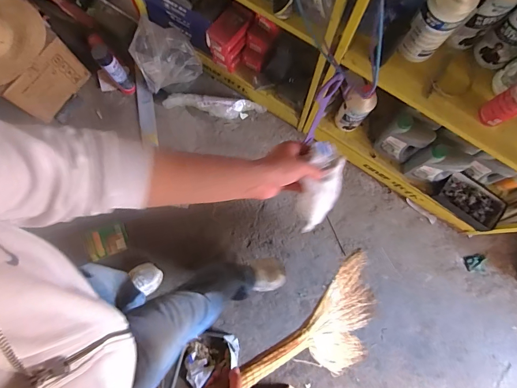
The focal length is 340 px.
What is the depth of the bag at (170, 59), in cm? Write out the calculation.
Edges: (143, 16), (180, 83)
True size ~ 30.8 cm
Size in pixels = sqrt((180 - 143)**2 + (83 - 16)**2) = 77 px
Depth = focal length * true size / size in pixels = 340 * 30.8 / 77 = 136.0 cm
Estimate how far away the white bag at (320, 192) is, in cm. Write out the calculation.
Edges: (326, 141), (305, 232)
True size ~ 14.5 cm
Size in pixels = sqrt((326 - 305)**2 + (232 - 141)**2) = 93 px
Depth = focal length * true size / size in pixels = 340 * 14.5 / 93 = 53.0 cm
